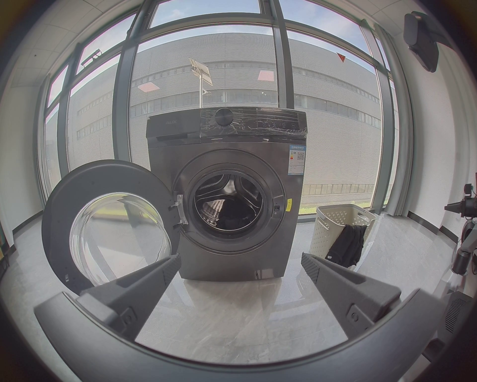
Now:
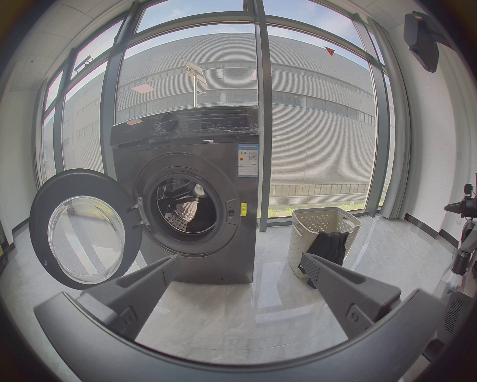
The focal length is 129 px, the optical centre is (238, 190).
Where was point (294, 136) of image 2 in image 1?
[311, 137]
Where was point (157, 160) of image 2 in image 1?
[207, 155]
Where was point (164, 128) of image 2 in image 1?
[219, 123]
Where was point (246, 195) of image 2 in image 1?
[292, 191]
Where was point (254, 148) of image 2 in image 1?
[302, 149]
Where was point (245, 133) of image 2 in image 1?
[296, 135]
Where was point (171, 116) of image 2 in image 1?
[227, 112]
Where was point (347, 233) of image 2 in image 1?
[365, 226]
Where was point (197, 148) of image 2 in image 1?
[252, 146]
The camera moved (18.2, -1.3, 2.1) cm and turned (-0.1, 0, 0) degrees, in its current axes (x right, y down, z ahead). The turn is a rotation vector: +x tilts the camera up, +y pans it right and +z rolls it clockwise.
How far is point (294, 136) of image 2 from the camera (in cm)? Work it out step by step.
Same point in image 1: (311, 137)
Lens distortion: too large to triangulate
Estimated depth ≈ 100.7 cm
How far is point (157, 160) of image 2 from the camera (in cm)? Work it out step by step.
Same point in image 1: (207, 155)
Lens distortion: too large to triangulate
Estimated depth ≈ 41.2 cm
